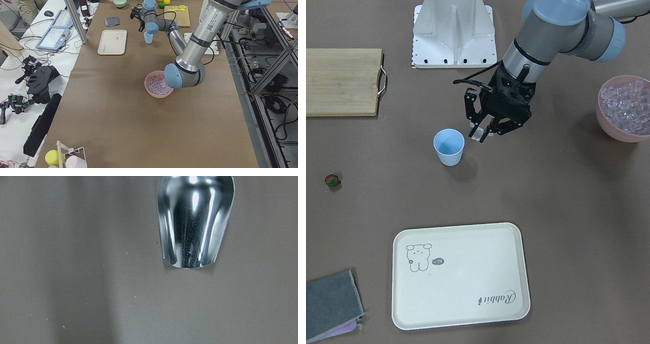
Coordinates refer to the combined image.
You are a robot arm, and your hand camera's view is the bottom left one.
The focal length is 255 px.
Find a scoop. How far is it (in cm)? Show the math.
Position in the image: (195, 215)
Edge pixels: (157, 200), (233, 200)
Span in pixels = 233 - 157 = 76 px
True span ≈ 9.4 cm
Distance from the camera = focal length * true span / span in pixels = 255 * 9.4 / 76 = 31.5 cm
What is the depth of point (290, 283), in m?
0.352
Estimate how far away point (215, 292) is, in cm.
35.8
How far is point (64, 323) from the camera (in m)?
0.373
